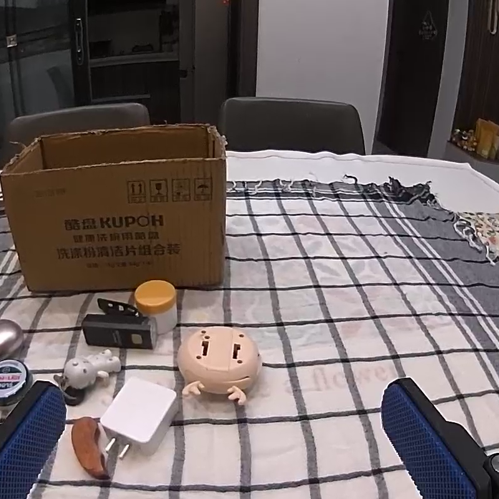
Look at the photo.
If you pan a magnifier downward starting at the photo's top edge, which of the yellow-lidded jar or the white charger plug does it pass over first?
=> the yellow-lidded jar
After applying np.flipud to the image, which would appear lower, the white charger plug or the yellow-lidded jar?
=> the yellow-lidded jar
Which direction, left or right, would you tug the yellow-lidded jar to get it nearer the middle of the image?
=> right
If a curtain were drawn across the photo starting from the left edge, would the yellow-lidded jar be hidden before the centre is?
=> yes
